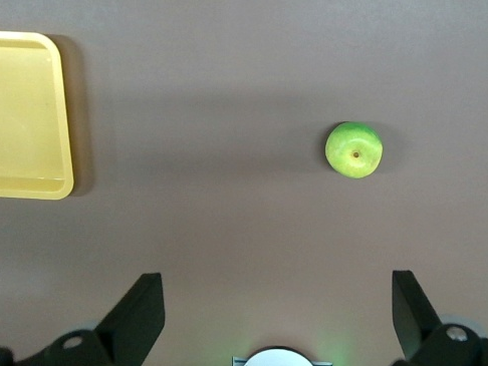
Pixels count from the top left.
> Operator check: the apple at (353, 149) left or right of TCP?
Right
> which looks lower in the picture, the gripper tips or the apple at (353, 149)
The gripper tips
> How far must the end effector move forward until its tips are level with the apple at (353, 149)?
389 mm
